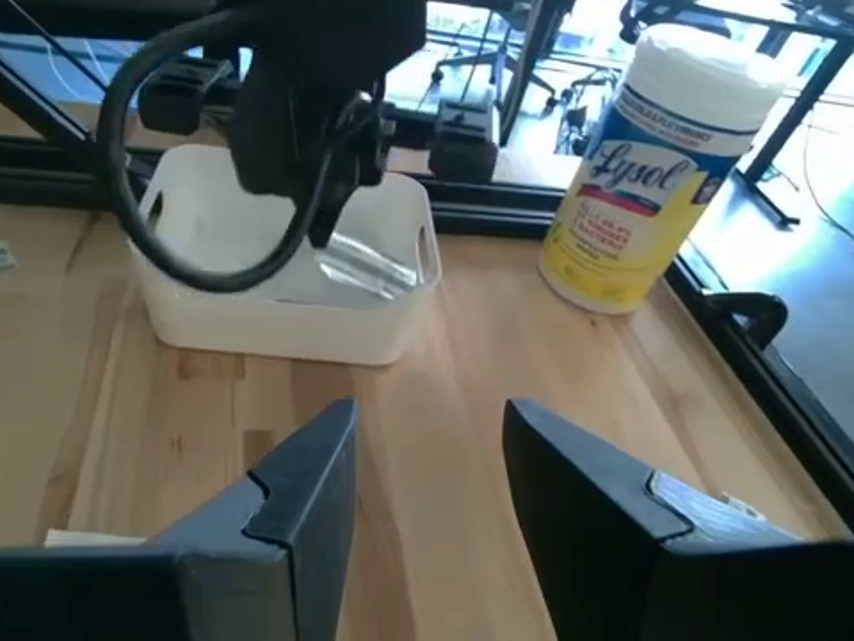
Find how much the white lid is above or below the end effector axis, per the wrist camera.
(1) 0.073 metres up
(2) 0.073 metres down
1
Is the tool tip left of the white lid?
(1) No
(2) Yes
2
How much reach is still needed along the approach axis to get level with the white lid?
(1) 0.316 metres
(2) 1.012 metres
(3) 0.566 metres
1
